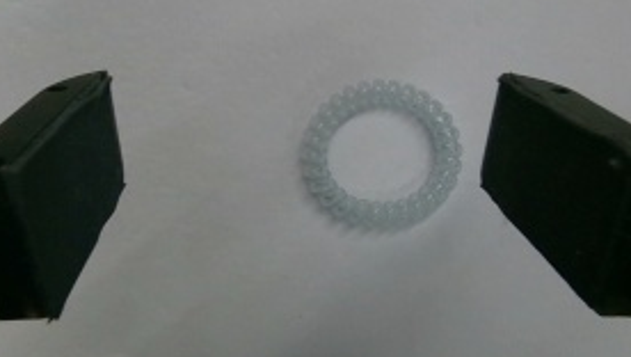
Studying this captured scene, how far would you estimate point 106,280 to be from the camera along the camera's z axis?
160 millimetres

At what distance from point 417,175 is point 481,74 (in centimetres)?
4.5

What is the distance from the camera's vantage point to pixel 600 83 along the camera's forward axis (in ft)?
0.62

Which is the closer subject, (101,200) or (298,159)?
(101,200)

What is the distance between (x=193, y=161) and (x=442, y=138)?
0.287 feet

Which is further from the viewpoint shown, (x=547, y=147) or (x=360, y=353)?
(x=360, y=353)

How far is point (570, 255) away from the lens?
89 millimetres

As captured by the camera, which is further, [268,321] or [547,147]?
[268,321]

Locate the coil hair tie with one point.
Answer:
[382, 156]

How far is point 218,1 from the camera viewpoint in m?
0.17

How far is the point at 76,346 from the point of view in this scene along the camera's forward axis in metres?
0.16

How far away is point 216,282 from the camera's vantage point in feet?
0.54

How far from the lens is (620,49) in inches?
7.50

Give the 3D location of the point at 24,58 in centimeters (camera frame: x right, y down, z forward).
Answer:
(-10.3, -4.2, 16.3)

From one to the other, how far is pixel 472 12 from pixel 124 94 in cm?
13.0

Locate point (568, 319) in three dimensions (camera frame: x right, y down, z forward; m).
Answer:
(0.085, 0.047, 0.179)

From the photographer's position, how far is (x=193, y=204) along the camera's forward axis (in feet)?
0.54

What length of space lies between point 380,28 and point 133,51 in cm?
8.9
